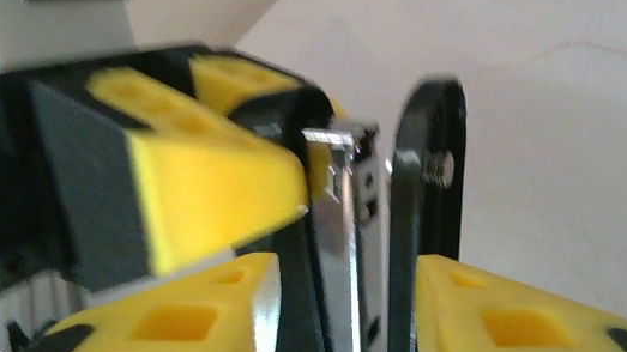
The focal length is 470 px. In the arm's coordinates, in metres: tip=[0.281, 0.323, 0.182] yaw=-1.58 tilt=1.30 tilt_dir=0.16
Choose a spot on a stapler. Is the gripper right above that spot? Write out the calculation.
Stapler: pixel (426, 169)
Spot straight below the gripper: (389, 309)
Offset right in the picture ≈ 0.020 m
Offset up in the picture ≈ 0.018 m
Picture right, in the arm's axes = (cos(yaw), sin(yaw)) = (cos(-1.58), sin(-1.58)) = (-0.009, -1.000)
Picture up, in the arm's axes = (-sin(yaw), cos(yaw)) = (1.000, -0.009)
Move = offset right × picture right + offset up × picture up = 0.020 × (-0.009, -1.000) + 0.018 × (1.000, -0.009) = (0.018, -0.020) m
New position = tip + move = (0.281, 0.323) + (0.018, -0.020) = (0.299, 0.303) m
Length of the move = √(0.018² + (-0.020)²) = 0.027 m
Lined up (within 0.02 m)? 0.027 ≥ 0.02, so no
